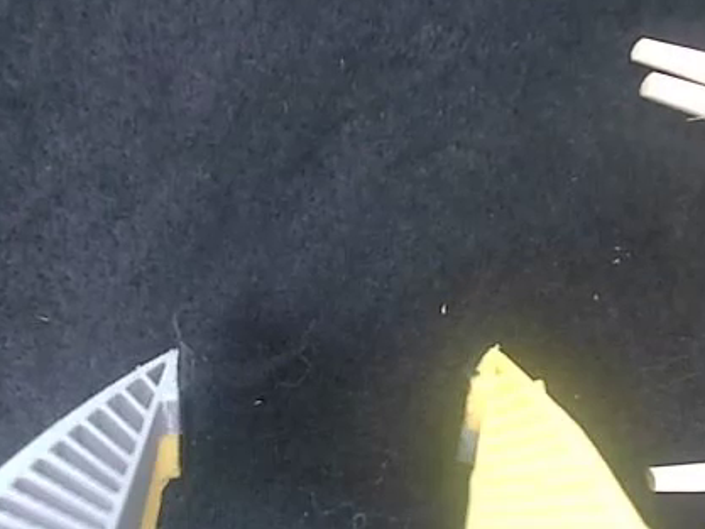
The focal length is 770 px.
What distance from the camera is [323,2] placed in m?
0.128

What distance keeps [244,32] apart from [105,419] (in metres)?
0.066

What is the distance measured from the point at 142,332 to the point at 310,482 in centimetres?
4.0

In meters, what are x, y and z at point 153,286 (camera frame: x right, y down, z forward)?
(-0.034, 0.004, 0.129)

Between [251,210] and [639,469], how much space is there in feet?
0.272

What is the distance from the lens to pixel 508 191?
135 millimetres

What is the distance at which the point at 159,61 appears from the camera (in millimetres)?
125

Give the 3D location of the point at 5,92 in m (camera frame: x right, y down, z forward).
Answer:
(-0.057, -0.029, 0.122)

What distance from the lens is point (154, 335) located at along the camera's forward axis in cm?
12.9

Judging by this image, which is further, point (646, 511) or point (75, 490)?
point (646, 511)

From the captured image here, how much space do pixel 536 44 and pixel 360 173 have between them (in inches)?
1.43

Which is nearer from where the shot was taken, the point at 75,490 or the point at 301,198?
the point at 75,490

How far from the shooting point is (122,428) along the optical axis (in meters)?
0.104

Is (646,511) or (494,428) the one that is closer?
(494,428)

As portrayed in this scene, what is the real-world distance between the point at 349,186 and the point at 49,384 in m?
0.062

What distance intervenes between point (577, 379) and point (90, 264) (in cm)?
8.7

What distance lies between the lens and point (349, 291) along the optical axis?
133 mm

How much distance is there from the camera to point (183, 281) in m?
0.129

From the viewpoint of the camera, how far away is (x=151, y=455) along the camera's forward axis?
104 millimetres

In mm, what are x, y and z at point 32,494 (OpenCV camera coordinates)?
(-39, 28, 90)

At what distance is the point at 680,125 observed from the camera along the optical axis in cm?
13.8
